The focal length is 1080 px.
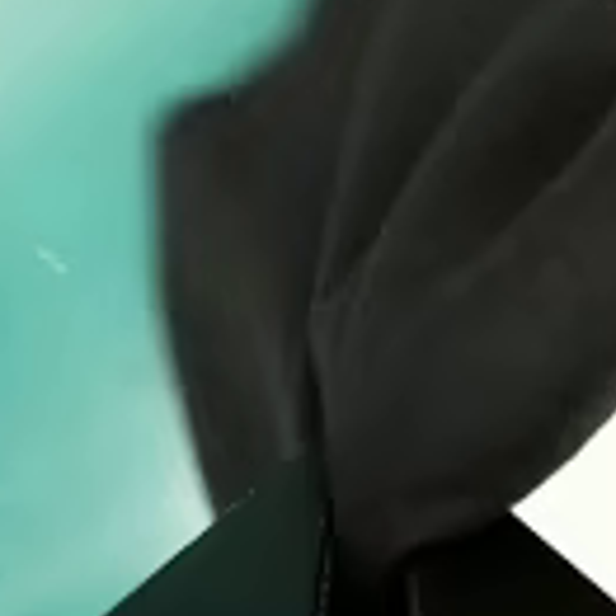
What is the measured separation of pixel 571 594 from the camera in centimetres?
11.0

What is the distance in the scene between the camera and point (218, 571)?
0.117 meters

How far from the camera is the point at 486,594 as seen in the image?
112 millimetres

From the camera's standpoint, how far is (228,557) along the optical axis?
0.120 metres

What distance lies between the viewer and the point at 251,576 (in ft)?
0.378

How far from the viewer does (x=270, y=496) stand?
138 mm

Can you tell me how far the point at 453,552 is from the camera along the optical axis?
123mm

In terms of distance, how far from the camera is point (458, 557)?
122 millimetres
